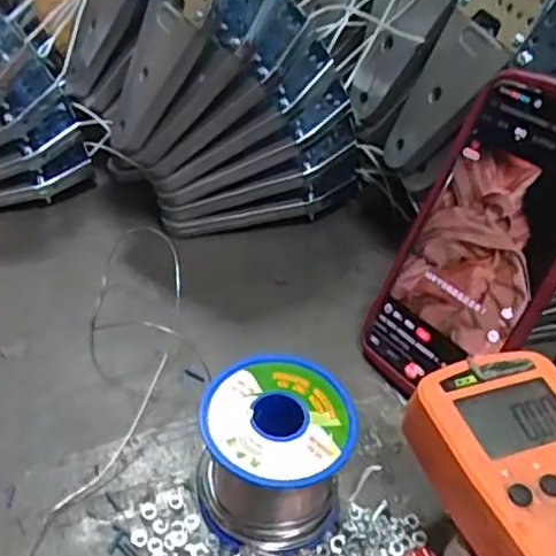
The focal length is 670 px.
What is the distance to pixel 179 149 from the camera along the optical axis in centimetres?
43.0

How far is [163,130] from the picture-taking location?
16.50 inches

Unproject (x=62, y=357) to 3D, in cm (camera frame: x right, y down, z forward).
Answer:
(-12.4, 4.6, 38.1)

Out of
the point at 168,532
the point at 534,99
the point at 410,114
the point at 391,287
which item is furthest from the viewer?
the point at 410,114

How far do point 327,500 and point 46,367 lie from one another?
17.9cm

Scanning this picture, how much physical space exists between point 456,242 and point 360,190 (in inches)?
6.23

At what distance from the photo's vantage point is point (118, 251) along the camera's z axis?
0.453 metres

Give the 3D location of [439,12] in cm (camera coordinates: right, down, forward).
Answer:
(10.0, -16.6, 43.0)

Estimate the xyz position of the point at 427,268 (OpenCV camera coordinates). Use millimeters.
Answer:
(81, -5, 376)

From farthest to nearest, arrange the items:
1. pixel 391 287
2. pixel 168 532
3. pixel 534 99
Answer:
pixel 391 287
pixel 534 99
pixel 168 532

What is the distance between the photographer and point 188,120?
1.371 feet

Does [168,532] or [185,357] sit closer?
[168,532]

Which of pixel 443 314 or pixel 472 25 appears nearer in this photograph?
pixel 443 314

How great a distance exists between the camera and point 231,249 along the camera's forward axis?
1.557ft

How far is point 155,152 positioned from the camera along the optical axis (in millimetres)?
429

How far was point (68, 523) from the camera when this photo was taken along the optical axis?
0.306m

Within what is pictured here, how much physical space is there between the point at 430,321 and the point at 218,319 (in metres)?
0.131

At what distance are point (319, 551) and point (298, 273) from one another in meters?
0.197

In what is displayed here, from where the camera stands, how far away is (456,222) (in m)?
0.365

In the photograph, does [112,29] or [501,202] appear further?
[112,29]

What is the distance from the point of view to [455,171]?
14.50 inches

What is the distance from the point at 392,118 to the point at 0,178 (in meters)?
0.274

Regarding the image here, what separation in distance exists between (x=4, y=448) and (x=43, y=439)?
0.064 ft
